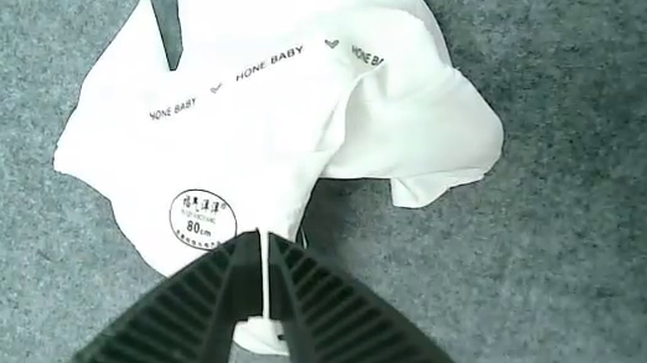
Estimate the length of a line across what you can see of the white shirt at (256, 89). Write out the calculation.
Physical size ≈ 18.1 cm
Opposite edges: (54, 162), (438, 25)
Apparent size = √((438 − 54)² + (162 − 25)²) = 408 px
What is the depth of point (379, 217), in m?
0.261
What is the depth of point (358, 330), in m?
0.098
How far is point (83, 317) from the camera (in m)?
0.288
